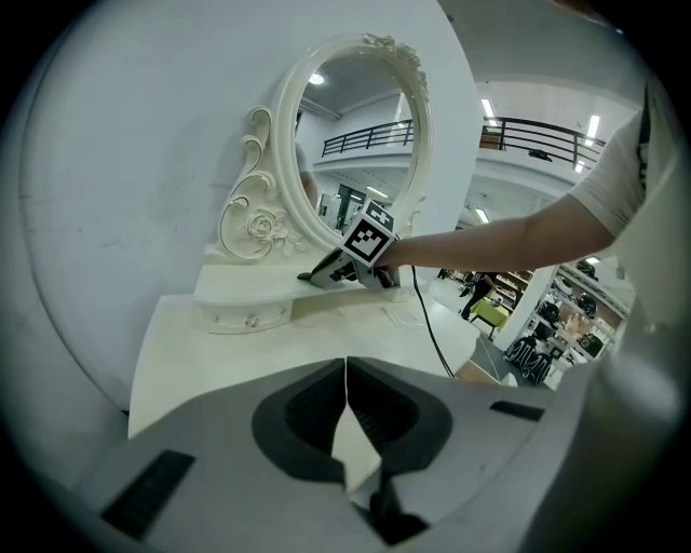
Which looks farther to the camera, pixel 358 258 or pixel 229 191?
pixel 229 191

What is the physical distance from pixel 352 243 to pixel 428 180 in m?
0.557

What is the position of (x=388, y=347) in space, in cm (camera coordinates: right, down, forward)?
(10.7, 16.7, 36.3)

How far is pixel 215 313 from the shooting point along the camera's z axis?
0.773ft

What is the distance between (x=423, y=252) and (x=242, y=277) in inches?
13.54

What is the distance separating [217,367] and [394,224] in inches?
14.72

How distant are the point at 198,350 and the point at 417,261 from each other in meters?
0.417

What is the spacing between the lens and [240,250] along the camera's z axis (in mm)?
315

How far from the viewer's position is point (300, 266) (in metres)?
0.417

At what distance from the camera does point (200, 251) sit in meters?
0.304

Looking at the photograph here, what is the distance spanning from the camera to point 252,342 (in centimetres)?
27.3

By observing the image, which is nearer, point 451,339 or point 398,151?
point 451,339

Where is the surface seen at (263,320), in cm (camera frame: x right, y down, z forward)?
(-15.3, 8.4, 29.3)

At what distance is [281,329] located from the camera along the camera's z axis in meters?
0.327

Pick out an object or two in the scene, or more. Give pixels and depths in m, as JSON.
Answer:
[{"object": "small drawer", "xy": [245, 317], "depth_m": 0.263}]

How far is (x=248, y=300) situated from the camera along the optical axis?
0.249m

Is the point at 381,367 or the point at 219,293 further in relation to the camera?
the point at 219,293

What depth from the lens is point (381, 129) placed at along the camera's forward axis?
10.124ft
